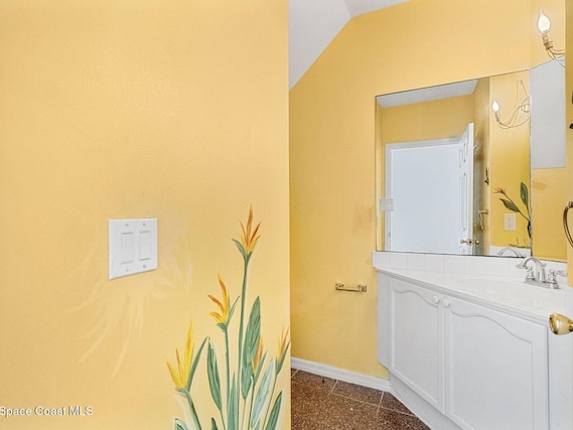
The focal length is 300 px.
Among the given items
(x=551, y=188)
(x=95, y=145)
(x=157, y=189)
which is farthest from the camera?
(x=551, y=188)

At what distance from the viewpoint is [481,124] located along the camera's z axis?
2.00m

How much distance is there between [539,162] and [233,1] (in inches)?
75.3

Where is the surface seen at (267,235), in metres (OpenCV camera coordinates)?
(-0.07, 0.07, 1.09)

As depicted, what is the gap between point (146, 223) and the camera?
625 millimetres

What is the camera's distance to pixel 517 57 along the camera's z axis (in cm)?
189

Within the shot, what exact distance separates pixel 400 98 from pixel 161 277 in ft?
7.02

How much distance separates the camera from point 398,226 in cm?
222

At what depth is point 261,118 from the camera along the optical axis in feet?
3.45

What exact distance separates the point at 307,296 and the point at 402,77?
1835 millimetres

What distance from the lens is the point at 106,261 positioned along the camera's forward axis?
0.55 metres

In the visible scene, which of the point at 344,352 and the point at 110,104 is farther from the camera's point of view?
the point at 344,352

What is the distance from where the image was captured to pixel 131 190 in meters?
0.60

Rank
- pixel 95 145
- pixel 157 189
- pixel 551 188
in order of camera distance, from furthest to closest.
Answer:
pixel 551 188
pixel 157 189
pixel 95 145

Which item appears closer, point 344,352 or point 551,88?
point 551,88

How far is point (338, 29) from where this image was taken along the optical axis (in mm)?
2319

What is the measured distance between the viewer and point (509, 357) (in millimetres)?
1315

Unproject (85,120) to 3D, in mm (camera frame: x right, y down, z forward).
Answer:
(-354, -166, 514)

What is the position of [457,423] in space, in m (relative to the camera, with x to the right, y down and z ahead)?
(0.87, 1.06, 1.53)

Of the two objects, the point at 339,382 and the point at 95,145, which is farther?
the point at 339,382

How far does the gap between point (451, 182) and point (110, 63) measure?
84.4 inches

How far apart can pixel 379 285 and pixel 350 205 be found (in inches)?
24.7

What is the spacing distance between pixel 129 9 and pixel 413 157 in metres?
2.04
